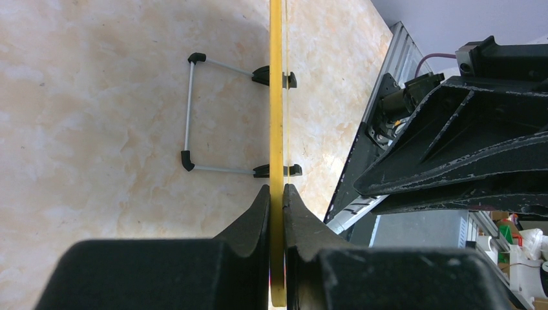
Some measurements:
Depth comparison of point (x=309, y=82) and point (x=123, y=234): the farther is point (x=309, y=82).
Comparing how far point (x=70, y=57) and point (x=472, y=98) are from the camera, the farther is point (x=70, y=57).
As for point (x=33, y=236) and point (x=183, y=44), the farther away is point (x=183, y=44).
Point (x=150, y=51) has a depth from the camera of 340 mm.
